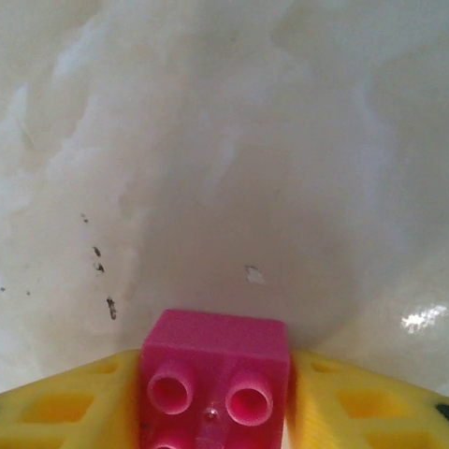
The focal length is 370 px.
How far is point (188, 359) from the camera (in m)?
0.079
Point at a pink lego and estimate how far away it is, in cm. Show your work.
Pixel: (216, 369)
Edge pixels: (140, 379), (287, 379)
Apparent size = 287 − 140 = 147 px
True size ≈ 3.2 cm
Depth = focal length × true size / apparent size = 370 × 3.2 / 147 = 8.1 cm
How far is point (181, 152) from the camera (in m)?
0.090
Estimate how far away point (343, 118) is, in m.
0.083
